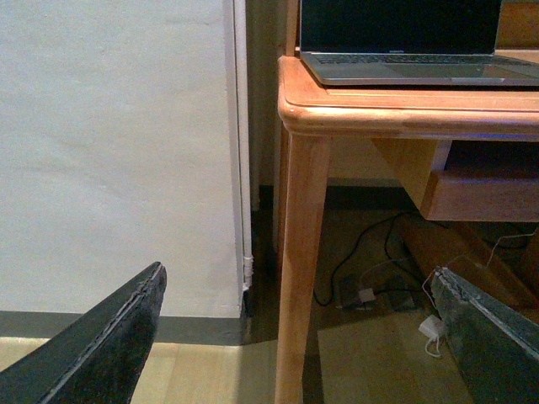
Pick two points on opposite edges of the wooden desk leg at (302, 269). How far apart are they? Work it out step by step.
Real span ≈ 4.0 cm
Edges: (282, 268), (315, 270)
Span in the image = √((315 - 282)² + (270 - 268)²) = 33 px
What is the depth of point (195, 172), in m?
0.665
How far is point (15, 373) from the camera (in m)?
0.060
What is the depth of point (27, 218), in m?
0.709
